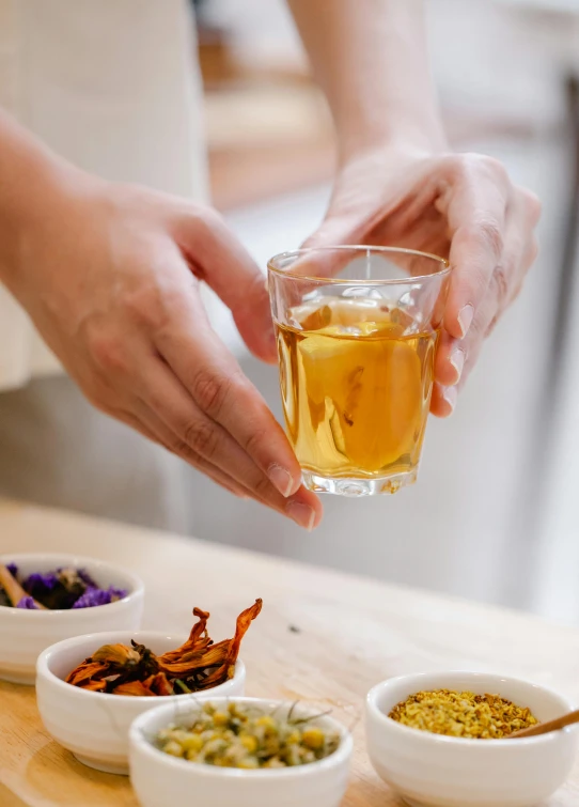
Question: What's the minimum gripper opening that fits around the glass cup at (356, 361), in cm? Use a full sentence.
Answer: A gripper closing on the glass cup at (356, 361) needs an opening of about 6.0 centimeters.

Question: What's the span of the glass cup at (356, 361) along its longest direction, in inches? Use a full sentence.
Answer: The object referred to as the glass cup at (356, 361) is roughly 3.8 inches long.

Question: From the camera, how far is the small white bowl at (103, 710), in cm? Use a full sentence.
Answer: The z-distance from the camera to the small white bowl at (103, 710) is 59.6 centimeters.

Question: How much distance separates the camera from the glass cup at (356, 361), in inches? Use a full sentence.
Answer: The distance from the camera to the glass cup at (356, 361) is 24.7 inches.

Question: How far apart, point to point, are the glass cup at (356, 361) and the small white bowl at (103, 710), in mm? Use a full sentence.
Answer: The real-world distance between the glass cup at (356, 361) and the small white bowl at (103, 710) is approximately 161 millimeters.

